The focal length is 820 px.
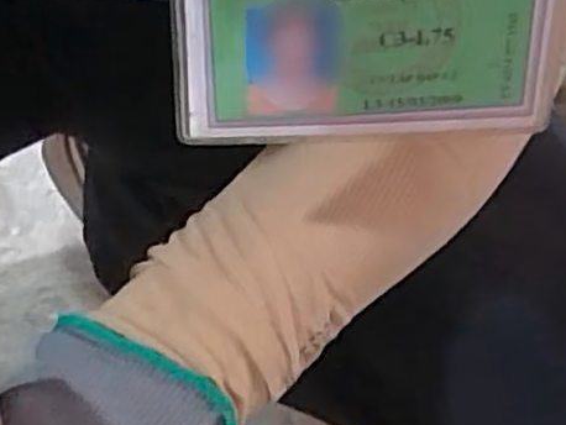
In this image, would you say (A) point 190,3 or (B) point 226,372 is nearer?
(A) point 190,3

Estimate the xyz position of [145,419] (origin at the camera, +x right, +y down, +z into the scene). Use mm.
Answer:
(-38, 57, 232)

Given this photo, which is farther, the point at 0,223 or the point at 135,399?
the point at 0,223

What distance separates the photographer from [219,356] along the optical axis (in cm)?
24.3

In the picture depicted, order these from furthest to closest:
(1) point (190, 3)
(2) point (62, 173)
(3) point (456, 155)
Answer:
(2) point (62, 173), (3) point (456, 155), (1) point (190, 3)

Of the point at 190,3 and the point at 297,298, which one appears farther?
the point at 297,298

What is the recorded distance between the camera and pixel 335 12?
0.20 m

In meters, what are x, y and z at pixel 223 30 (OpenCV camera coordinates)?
(-0.015, -0.047, 0.207)

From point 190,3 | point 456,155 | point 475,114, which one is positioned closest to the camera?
point 190,3

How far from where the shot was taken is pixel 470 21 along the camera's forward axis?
0.21 metres

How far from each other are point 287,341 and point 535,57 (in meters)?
0.11

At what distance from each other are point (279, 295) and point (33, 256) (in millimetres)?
492

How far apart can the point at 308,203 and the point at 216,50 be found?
76 mm

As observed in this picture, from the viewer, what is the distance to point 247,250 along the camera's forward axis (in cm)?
25.9

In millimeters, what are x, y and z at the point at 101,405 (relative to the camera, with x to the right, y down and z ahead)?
(-50, 53, 231)

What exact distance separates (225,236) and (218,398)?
2.03 inches

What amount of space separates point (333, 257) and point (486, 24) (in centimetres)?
9.2

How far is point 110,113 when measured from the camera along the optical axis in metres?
0.43

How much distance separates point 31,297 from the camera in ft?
2.13

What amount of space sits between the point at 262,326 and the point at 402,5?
104 millimetres

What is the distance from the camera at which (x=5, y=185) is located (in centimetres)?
77.4

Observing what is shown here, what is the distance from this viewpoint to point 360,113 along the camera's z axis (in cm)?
22.1

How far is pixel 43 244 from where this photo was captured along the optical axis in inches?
28.06
